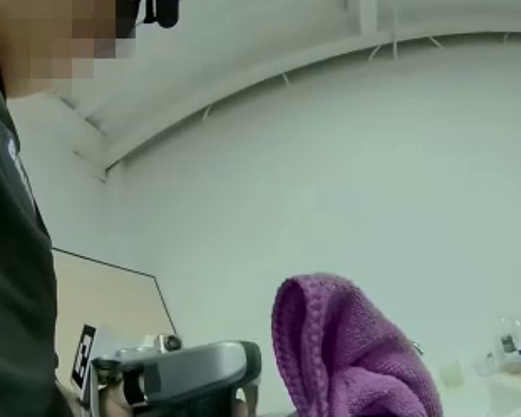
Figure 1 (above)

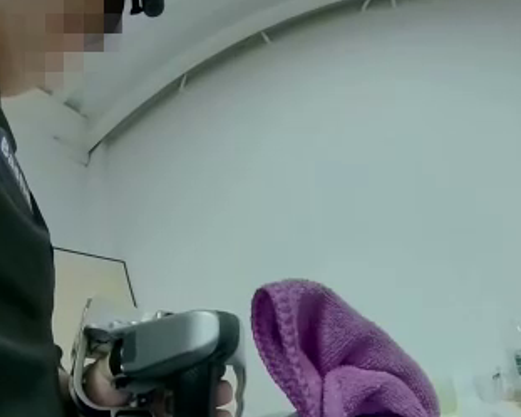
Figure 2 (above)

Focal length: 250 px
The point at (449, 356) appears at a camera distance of fifty-five centimetres.
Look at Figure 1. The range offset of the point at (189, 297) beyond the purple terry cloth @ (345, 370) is one hundred twenty-three centimetres.
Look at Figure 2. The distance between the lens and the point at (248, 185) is one hundred seventeen centimetres.
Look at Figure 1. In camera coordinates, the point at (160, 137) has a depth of two hundred one centimetres.
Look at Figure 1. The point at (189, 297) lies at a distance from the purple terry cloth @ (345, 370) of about one hundred thirty-five centimetres.
